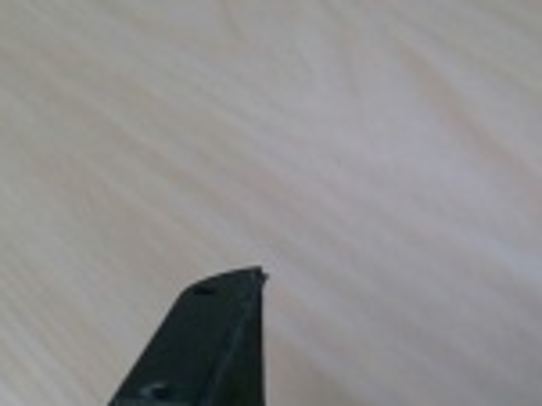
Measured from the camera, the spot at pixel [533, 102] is 17 centimetres away.
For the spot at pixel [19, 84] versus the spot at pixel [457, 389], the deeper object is the spot at pixel [19, 84].
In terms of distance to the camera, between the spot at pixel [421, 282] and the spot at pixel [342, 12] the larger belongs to the spot at pixel [342, 12].
